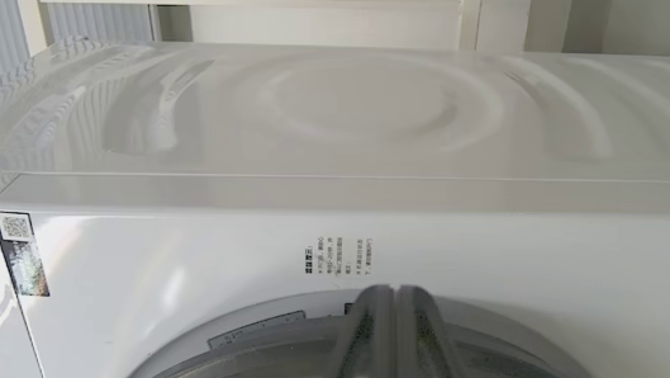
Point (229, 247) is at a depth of 39.0 cm.
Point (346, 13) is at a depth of 108.4 cm.
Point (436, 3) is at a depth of 106.0 cm.
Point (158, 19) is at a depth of 109.3 cm.
